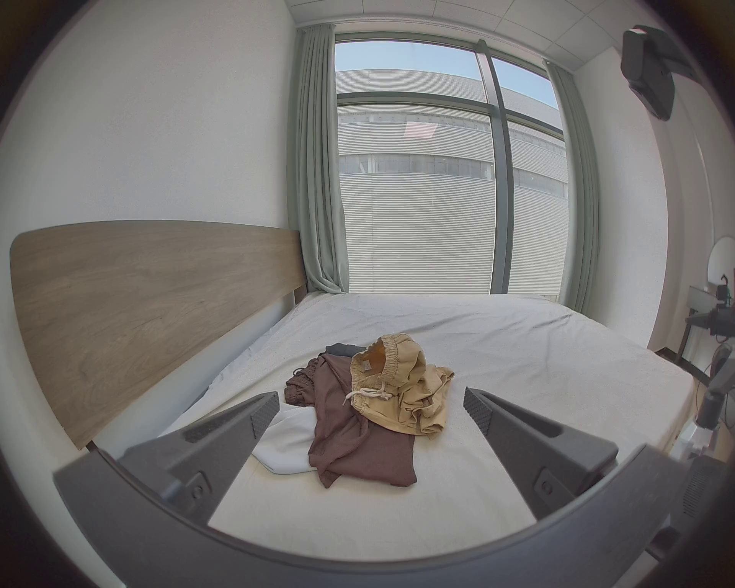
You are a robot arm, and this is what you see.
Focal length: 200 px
(1) What is the depth value of point (510, 188)?
Solution: around 126.8 cm
(2) Between point (321, 317) and point (503, 387), what's the distance?
Solution: around 85.8 cm
(3) depth check: point (506, 209) beyond point (321, 317)?
Solution: yes
(4) Checking: how far is point (490, 153) from my camera right now?
Solution: around 133.0 cm
(5) How far into the scene is point (301, 363), counting from the camera?
Solution: around 61.6 cm
(6) Compute the depth of point (503, 387) in camera coordinates.
Solution: around 47.8 cm
(7) At what distance from the camera does point (245, 368) appear?
Solution: around 57.1 cm
